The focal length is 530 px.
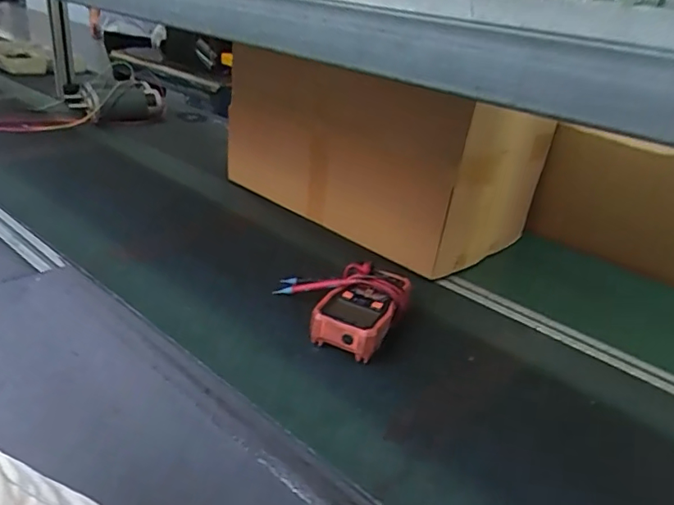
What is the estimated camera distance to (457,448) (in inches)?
22.02

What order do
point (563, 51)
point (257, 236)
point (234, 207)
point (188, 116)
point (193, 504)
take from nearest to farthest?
point (563, 51), point (193, 504), point (257, 236), point (234, 207), point (188, 116)

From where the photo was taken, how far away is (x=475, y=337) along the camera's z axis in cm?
75.6

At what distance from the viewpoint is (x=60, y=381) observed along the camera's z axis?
1.915ft

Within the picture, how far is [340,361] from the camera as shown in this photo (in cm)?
67.1

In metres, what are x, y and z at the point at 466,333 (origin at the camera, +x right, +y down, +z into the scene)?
(0.185, 0.115, 0.760)

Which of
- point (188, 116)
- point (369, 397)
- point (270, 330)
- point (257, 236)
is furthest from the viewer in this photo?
point (188, 116)

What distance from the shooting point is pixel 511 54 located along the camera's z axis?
0.30 metres

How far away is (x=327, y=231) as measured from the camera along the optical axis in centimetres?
102.2

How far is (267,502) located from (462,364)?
0.33 meters

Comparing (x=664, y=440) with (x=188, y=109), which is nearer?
(x=664, y=440)

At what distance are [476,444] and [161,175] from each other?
3.098ft

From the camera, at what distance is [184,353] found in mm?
639

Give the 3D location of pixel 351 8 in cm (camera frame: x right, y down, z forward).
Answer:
(1.0, -16.6, 36.4)

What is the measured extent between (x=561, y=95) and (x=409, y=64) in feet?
0.32

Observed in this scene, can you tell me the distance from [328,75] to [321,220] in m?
0.42

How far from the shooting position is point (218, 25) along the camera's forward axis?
1.433 feet

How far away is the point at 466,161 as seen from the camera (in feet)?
2.88

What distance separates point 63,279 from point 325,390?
1.390ft

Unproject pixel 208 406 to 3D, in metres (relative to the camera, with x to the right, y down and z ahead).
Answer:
(-0.137, 0.164, 0.569)

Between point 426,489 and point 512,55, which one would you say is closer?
point 512,55

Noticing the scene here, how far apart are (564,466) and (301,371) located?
0.30m

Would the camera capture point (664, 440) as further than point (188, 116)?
No
